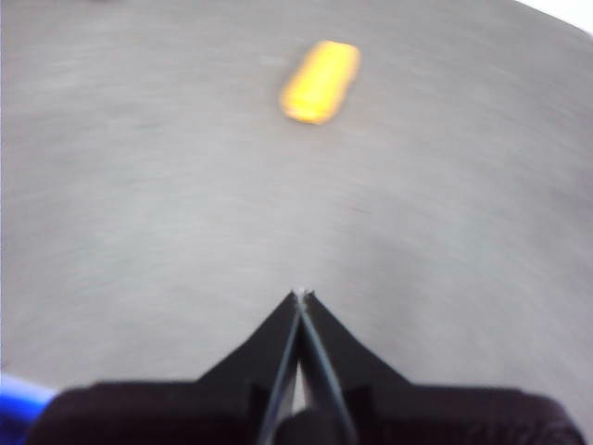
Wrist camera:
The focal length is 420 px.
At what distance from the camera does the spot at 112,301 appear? 35.5 cm
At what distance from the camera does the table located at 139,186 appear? 40.6 cm
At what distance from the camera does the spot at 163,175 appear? 41.8 cm
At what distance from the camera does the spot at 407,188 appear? 49.8 cm
